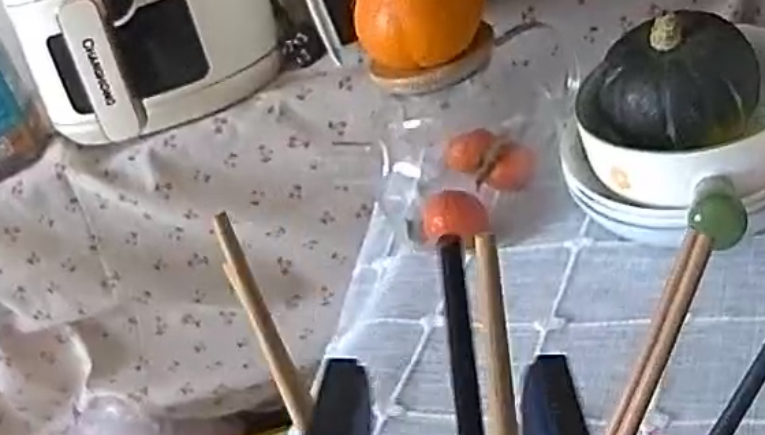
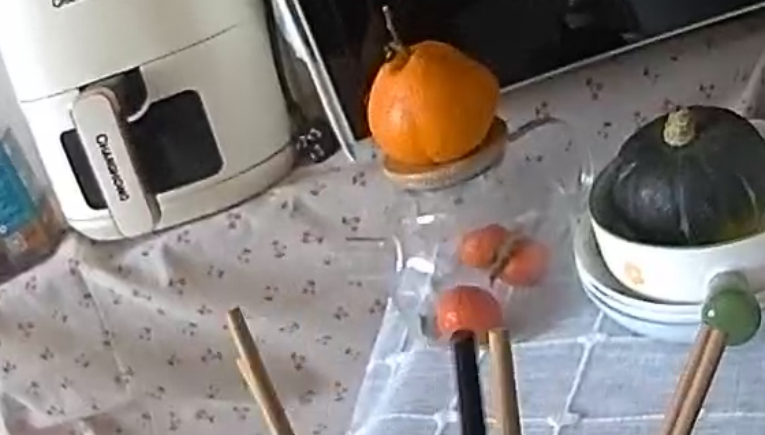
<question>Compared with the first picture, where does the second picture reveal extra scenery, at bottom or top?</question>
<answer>top</answer>
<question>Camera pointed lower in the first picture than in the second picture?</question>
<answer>yes</answer>
